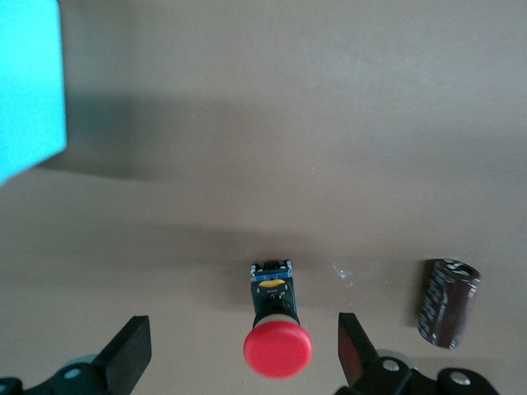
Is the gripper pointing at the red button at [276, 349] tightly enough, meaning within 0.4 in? No.
